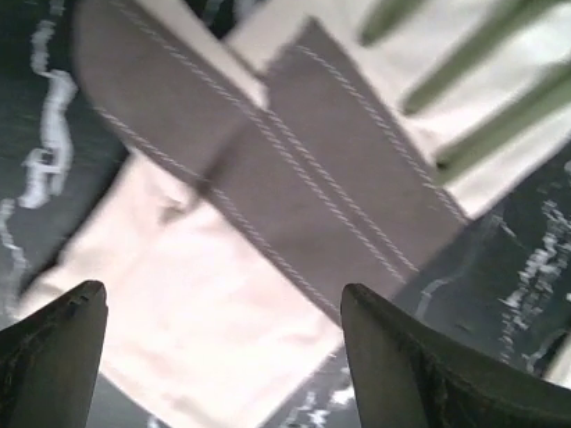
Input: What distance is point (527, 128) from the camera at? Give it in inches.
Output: Approximately 9.4 in
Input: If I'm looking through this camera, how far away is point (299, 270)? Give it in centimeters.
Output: Approximately 23.5 cm
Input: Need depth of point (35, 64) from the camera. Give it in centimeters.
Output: Approximately 18.1 cm
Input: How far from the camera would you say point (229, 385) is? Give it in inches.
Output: Approximately 9.6 in
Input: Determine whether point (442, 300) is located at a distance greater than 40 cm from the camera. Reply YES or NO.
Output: NO
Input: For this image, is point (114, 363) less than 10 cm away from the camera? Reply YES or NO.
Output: NO
